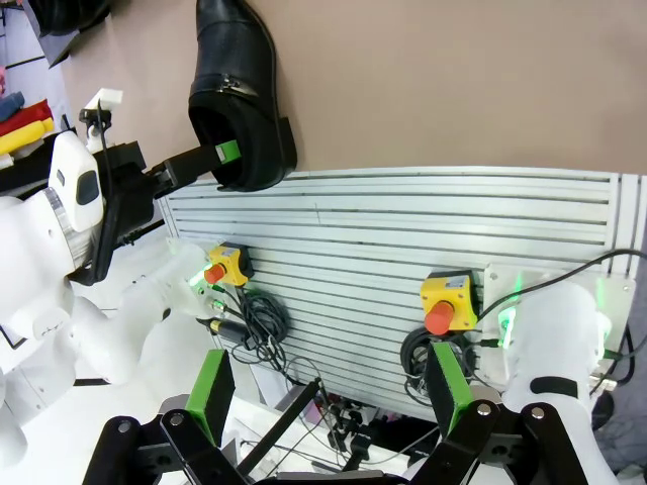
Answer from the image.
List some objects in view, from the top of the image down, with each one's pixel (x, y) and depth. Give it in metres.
red cloth: [41, 111], 1.375 m
yellow cloth: [33, 131], 1.314 m

